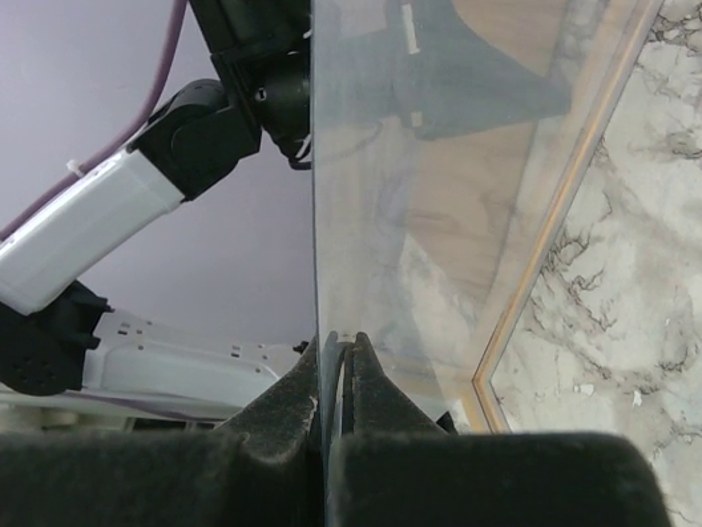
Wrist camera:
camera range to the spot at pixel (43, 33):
634 mm
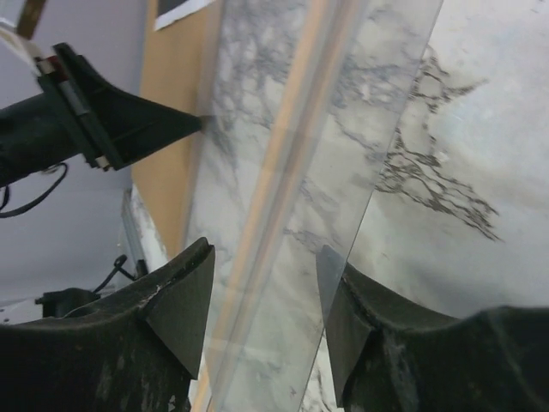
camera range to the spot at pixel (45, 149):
276 mm
